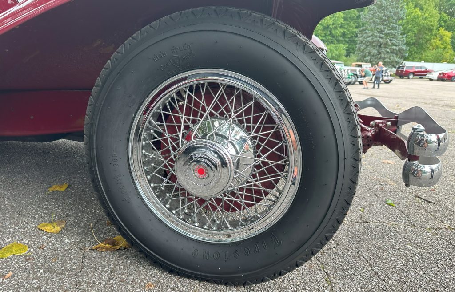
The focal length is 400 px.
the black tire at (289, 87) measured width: 30 in.
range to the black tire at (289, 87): 40 in.
